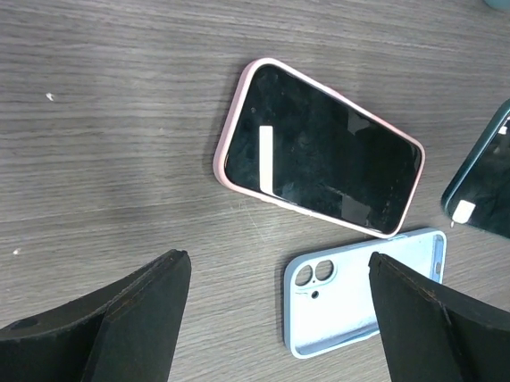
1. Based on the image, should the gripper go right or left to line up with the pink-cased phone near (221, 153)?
left
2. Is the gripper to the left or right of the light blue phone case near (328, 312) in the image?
left
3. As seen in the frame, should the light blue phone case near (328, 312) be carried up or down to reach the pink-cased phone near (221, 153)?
up
